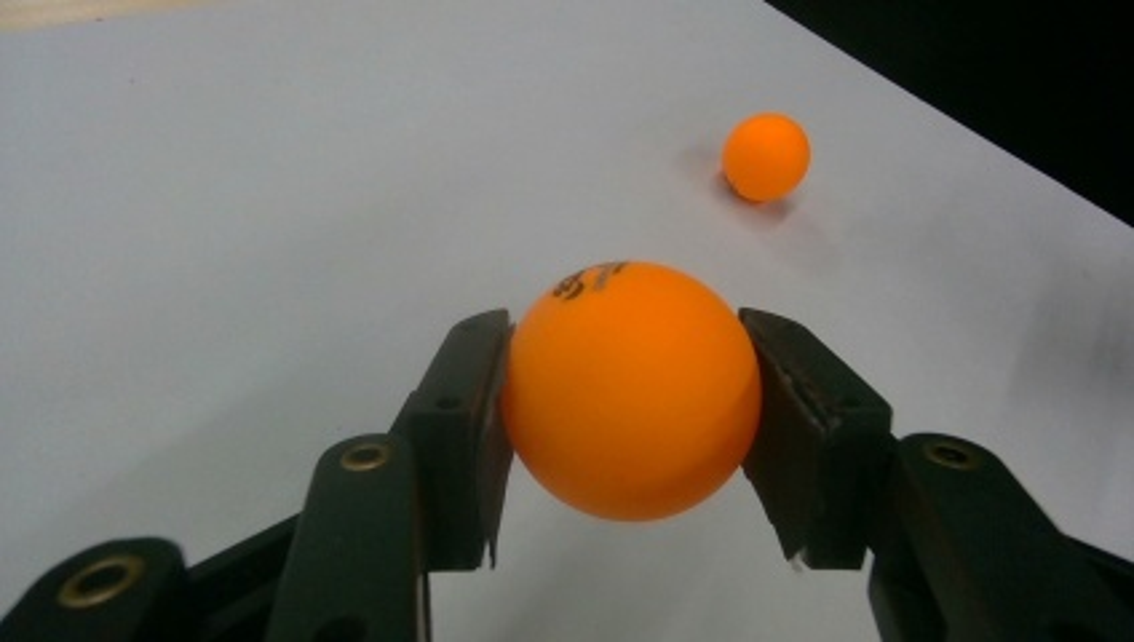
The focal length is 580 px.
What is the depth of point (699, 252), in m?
0.254
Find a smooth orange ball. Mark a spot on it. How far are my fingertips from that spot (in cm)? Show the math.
Where the fingertips would meet: pixel (616, 359), depth ≈ 11.4 cm
Smooth orange ball: pixel (766, 156), depth ≈ 25.8 cm
Forward = object depth − fingertip depth = 25.8 − 11.4 = 14.4 cm
Right of the fingertips ≈ 7.9 cm
Down from the fingertips ≈ -8.1 cm
Total distance = √(forward² + right² + down²) = √(14.4² + 7.9² + (-8.1)²) = 18.3 cm
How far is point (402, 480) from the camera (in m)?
0.063
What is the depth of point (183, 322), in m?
0.180
